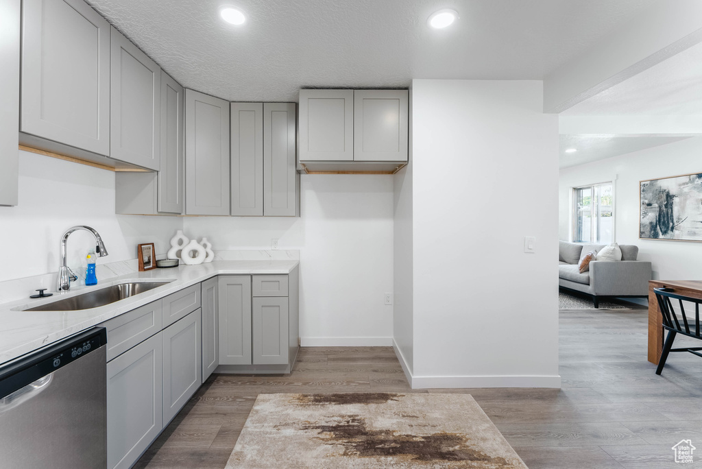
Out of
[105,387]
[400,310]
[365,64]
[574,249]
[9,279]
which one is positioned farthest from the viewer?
[574,249]

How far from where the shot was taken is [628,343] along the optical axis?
3283 mm

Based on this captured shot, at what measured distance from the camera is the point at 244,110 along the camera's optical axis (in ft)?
9.36

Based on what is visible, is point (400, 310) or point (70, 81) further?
point (400, 310)

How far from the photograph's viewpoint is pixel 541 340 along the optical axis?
96.5 inches

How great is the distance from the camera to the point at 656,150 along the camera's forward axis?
4848mm

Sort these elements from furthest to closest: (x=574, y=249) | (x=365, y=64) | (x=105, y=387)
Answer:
(x=574, y=249) > (x=365, y=64) > (x=105, y=387)

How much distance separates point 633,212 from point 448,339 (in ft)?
16.3

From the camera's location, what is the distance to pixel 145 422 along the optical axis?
1.60 meters

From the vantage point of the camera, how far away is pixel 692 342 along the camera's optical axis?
128 inches

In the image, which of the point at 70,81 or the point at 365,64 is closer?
the point at 70,81

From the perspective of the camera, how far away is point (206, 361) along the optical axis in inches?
92.0

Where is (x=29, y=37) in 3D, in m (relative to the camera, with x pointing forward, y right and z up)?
(1.28, -1.30, 0.80)

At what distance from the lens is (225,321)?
254cm

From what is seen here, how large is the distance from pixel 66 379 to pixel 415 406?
6.22 ft

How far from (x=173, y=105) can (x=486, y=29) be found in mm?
2229

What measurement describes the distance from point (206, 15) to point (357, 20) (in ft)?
2.65

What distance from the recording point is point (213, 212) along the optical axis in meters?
2.76

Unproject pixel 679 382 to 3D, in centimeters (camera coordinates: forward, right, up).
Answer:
(248, 257, -116)

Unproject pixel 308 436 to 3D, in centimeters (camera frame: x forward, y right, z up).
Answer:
(182, -24, -116)

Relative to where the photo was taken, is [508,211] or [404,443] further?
[508,211]

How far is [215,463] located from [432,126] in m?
2.53

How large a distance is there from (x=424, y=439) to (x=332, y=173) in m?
2.31
